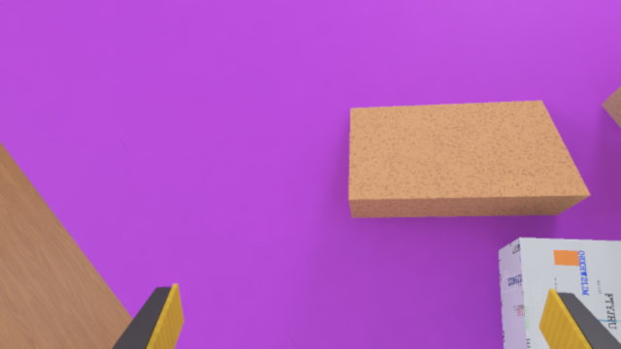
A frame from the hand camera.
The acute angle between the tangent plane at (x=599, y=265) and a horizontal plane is 0 deg.
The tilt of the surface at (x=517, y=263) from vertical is 1 deg.
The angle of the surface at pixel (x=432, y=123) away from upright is 58 deg.
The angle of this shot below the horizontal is 71 deg.
